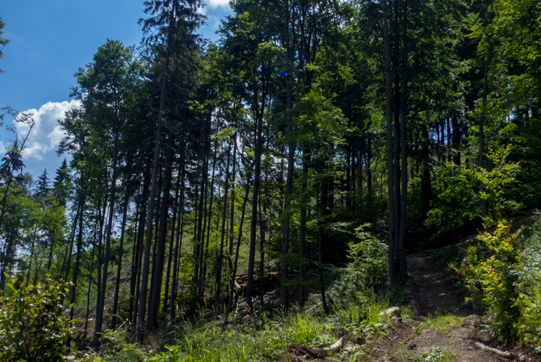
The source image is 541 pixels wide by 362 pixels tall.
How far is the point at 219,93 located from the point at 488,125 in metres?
12.9

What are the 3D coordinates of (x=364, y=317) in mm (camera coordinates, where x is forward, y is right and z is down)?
(8014, 1996, 2918)

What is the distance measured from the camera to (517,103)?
46.1 feet

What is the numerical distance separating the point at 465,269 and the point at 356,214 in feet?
32.3

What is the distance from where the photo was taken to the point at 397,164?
1738 cm

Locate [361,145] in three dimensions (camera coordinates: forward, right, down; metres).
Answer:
(26.86, 6.74, -2.69)

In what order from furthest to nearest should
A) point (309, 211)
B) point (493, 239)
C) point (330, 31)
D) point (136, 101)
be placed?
point (136, 101), point (330, 31), point (309, 211), point (493, 239)

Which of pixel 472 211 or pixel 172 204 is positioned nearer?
pixel 472 211

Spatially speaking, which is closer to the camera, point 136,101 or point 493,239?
point 493,239

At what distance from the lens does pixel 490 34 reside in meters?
15.2

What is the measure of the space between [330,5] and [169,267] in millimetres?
16207

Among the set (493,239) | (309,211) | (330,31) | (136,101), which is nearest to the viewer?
(493,239)

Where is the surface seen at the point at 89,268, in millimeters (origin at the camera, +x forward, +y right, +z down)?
(26238, -13478, 6433)

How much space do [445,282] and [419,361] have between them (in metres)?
9.87

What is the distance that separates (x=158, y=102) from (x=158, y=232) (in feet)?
21.1

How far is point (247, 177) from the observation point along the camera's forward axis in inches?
674

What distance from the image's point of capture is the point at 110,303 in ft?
93.0

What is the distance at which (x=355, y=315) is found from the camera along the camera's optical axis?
316 inches

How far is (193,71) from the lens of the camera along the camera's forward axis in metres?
16.9

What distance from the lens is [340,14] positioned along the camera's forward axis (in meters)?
14.8

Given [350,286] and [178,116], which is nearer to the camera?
[350,286]

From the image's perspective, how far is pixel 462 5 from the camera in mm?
15487

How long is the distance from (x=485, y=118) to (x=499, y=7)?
4698 mm
